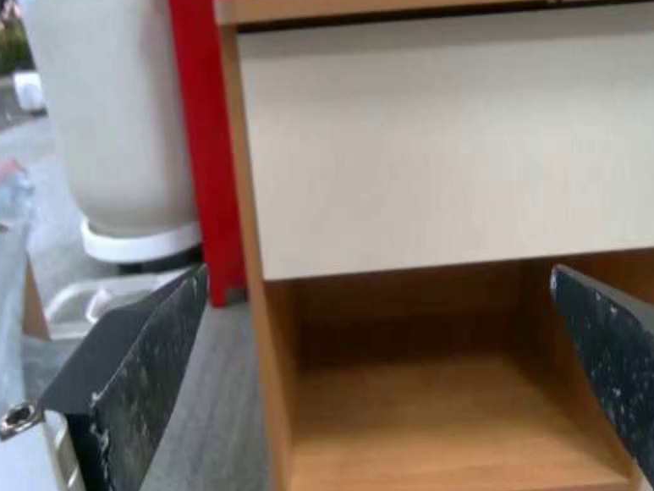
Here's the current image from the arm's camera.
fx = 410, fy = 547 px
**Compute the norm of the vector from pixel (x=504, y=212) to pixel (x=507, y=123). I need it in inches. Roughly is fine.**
2 in.

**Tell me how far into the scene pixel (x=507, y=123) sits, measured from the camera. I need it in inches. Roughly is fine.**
12 in.

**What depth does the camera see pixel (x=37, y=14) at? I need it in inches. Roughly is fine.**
33 in.

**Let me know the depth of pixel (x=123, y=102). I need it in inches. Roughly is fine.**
35 in.

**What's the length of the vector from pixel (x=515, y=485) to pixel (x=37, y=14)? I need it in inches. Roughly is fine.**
41 in.

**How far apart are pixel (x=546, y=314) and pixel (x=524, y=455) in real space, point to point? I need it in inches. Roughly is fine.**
8 in.

